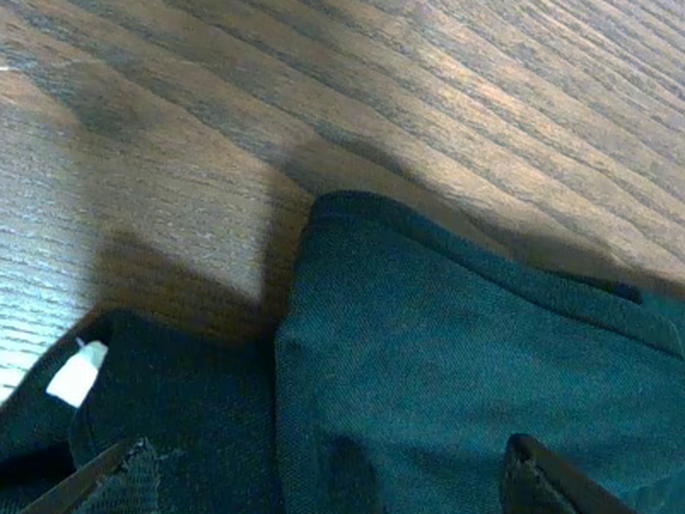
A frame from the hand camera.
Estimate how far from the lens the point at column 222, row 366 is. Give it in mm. 163
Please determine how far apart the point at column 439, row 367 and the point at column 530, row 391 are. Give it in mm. 34
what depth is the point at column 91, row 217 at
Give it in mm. 163
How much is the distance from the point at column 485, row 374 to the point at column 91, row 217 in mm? 133
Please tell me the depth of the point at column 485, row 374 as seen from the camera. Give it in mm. 182
